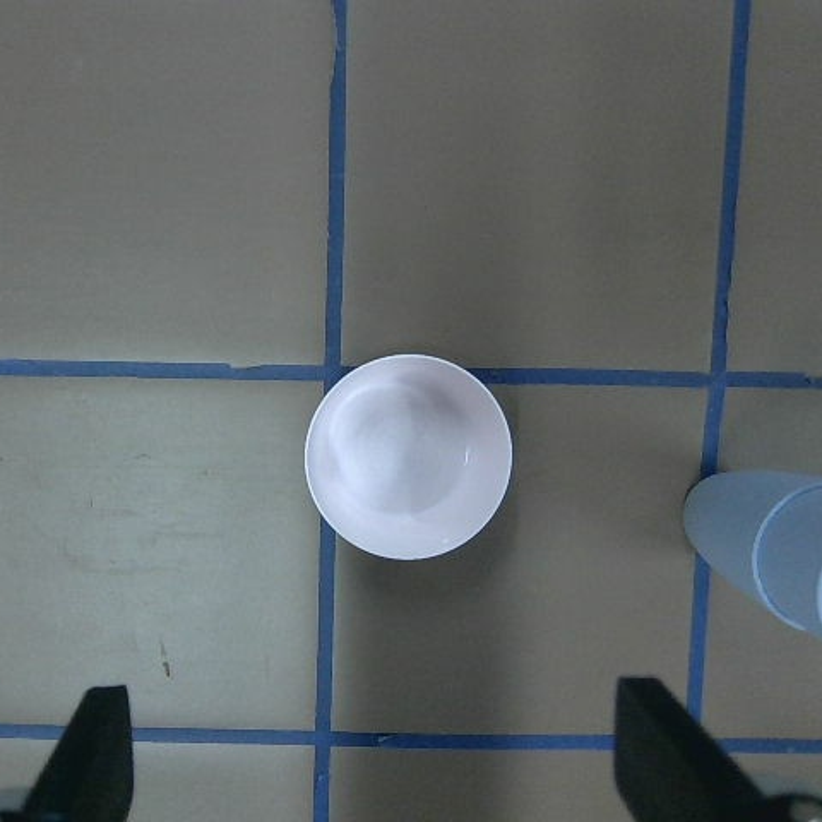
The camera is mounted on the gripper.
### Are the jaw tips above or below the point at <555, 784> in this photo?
Above

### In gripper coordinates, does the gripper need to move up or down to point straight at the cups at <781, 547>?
Down

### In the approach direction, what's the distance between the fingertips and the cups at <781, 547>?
0.221 metres

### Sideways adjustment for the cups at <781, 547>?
Right by 0.215 metres

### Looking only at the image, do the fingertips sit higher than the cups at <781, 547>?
No

